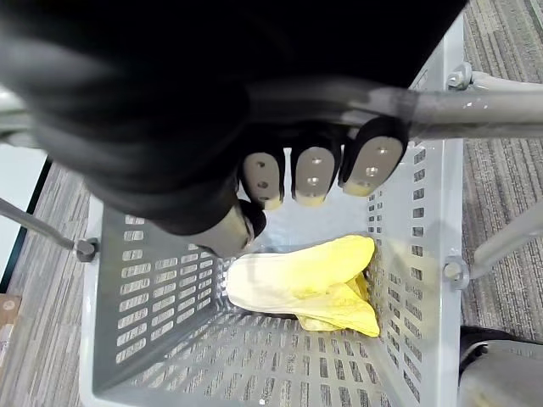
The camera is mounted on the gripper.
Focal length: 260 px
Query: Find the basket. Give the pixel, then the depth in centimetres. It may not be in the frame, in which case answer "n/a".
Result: [151, 281], 27 cm
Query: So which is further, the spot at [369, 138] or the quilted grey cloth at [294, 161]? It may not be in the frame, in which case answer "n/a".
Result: n/a
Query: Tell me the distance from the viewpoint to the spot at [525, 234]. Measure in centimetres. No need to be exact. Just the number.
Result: 12
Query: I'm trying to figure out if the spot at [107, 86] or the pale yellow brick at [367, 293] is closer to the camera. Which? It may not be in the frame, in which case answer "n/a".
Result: n/a
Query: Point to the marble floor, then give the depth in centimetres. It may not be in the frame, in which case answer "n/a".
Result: n/a
